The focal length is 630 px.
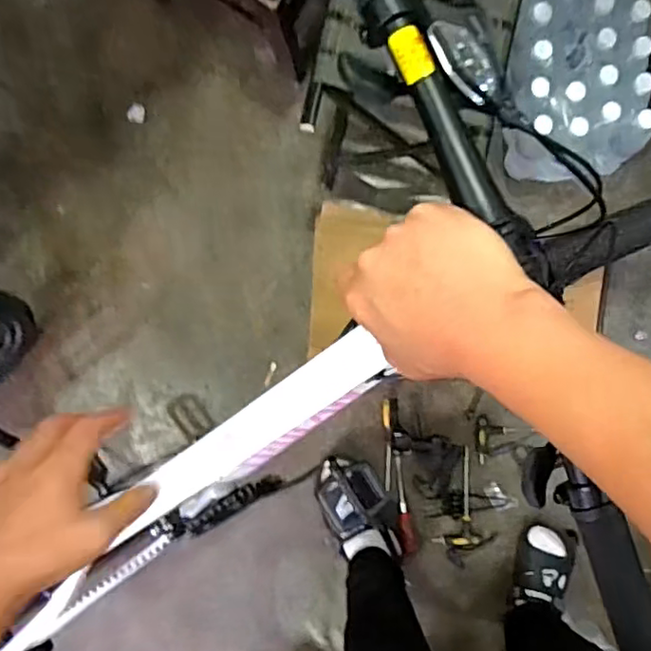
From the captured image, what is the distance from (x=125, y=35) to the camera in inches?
53.46

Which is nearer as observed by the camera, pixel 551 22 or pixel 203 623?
pixel 551 22

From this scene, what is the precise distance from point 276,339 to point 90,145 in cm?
51.8

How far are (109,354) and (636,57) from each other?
114.9 centimetres

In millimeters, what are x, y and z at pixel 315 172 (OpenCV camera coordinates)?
(-11, -304, 1338)

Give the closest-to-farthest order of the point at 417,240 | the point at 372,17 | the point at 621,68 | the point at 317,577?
the point at 417,240 → the point at 372,17 → the point at 621,68 → the point at 317,577

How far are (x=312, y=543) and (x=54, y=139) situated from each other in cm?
96.2

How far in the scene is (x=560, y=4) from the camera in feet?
3.673

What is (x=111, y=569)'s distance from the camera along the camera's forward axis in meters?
1.008

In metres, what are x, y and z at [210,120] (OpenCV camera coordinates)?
(-0.218, -0.399, 1.365)

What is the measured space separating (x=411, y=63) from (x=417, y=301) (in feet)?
0.477

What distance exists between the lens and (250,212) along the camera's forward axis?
1365mm

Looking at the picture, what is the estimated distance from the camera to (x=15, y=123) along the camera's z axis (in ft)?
4.623

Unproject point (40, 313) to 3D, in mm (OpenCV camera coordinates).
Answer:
(-556, -13, 1373)

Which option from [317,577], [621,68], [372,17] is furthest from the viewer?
[317,577]

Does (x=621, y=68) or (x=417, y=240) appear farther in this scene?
(x=621, y=68)

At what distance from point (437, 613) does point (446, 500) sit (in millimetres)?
249

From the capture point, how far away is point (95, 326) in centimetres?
137.7

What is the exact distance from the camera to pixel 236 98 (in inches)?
53.33

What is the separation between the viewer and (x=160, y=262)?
1354 mm

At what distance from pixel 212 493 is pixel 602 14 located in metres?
1.046

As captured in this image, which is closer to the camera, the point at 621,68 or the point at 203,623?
the point at 621,68

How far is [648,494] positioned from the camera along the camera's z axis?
24.4cm
